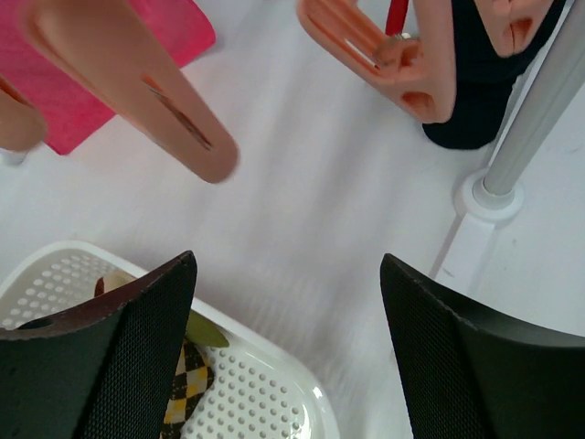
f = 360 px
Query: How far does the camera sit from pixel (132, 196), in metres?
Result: Depth: 0.456 metres.
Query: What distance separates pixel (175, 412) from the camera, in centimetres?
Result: Roughly 31.4 centimetres.
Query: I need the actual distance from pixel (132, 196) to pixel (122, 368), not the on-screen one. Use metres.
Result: Estimated: 0.411 metres.
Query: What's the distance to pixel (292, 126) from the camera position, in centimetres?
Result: About 44.1 centimetres.
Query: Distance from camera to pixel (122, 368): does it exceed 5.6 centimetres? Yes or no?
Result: yes
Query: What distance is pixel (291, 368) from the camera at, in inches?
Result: Looks like 10.2 inches.
